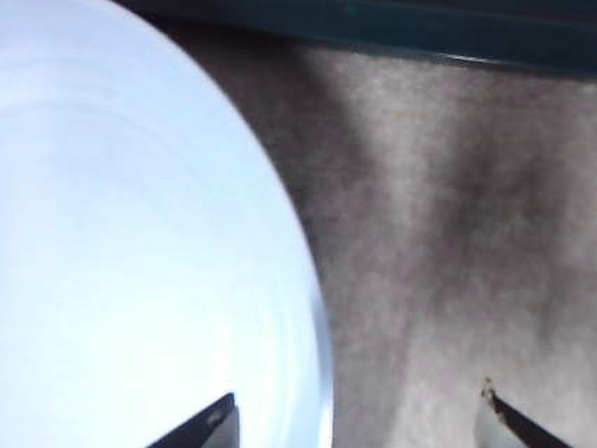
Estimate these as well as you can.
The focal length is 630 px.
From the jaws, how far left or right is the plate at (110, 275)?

Left by 7.3 cm

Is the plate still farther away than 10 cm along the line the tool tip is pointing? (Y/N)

N

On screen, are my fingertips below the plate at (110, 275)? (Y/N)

Y

